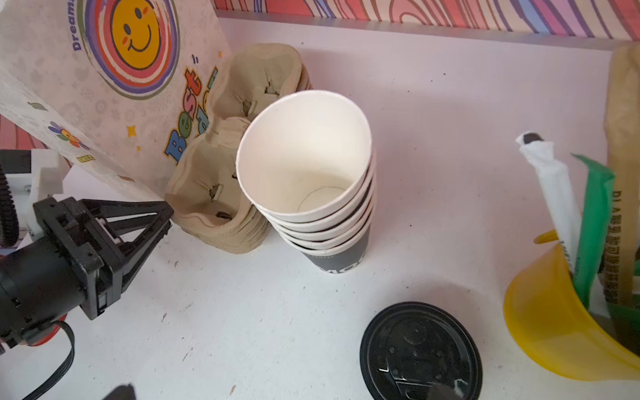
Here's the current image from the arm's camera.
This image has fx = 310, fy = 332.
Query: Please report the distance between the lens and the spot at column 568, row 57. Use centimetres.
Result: approximately 42.0 cm
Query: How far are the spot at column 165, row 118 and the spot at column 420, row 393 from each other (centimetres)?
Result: approximately 36.0 cm
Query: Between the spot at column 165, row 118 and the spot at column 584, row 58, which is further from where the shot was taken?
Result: the spot at column 584, row 58
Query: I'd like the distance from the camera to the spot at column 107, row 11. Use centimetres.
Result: approximately 25.7 cm
